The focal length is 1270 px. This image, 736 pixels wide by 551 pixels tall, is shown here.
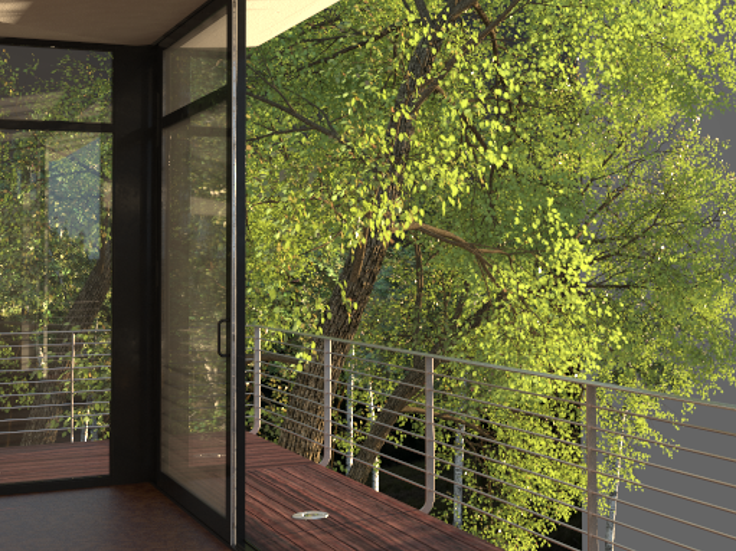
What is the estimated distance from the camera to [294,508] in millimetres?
6588

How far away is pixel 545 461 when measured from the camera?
19.5 metres

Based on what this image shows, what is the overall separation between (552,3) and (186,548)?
27.5 ft

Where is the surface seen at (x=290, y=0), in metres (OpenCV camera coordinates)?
(-0.39, -1.41, 6.59)

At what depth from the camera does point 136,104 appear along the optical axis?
7.52 meters

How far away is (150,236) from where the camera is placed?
24.8 feet

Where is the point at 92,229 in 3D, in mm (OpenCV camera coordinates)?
(-1518, -267, 7459)

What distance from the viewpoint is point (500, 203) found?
15.0m

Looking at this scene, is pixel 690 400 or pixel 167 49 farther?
pixel 167 49

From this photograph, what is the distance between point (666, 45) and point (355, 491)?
1003 centimetres

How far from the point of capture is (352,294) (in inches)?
441

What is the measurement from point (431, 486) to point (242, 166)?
188cm

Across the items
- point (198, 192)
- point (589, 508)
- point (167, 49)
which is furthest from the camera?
point (167, 49)

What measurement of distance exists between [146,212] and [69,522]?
1.88 metres

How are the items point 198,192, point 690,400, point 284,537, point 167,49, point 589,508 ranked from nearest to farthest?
point 690,400 < point 589,508 < point 284,537 < point 198,192 < point 167,49

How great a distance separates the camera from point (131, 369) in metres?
7.54

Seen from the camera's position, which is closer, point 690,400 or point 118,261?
point 690,400

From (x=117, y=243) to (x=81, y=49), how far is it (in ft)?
3.64

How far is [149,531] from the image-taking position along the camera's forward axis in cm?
622

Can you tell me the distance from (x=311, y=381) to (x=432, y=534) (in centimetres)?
512

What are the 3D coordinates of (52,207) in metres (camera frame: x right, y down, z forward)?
(-1.72, -0.38, 7.39)

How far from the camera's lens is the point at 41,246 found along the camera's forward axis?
7370mm

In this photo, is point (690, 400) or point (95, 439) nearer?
point (690, 400)
